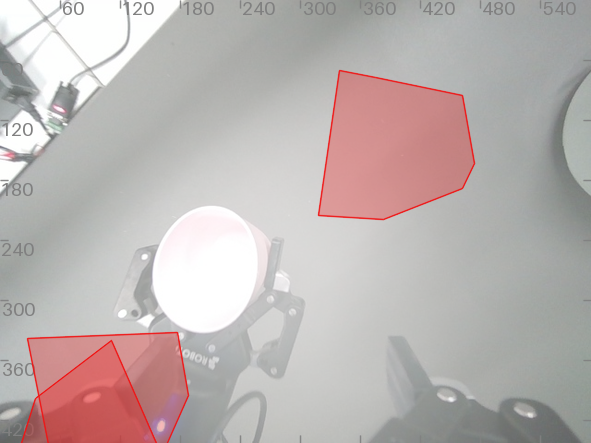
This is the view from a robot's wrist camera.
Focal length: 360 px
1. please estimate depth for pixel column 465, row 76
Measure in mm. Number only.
525
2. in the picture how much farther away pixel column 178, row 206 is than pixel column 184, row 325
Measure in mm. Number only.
390
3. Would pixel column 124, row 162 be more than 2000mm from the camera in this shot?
No.
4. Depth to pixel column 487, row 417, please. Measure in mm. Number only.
102
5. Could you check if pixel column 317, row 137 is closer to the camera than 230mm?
No.
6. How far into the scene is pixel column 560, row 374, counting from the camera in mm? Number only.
600
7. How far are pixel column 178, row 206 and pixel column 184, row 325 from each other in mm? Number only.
424
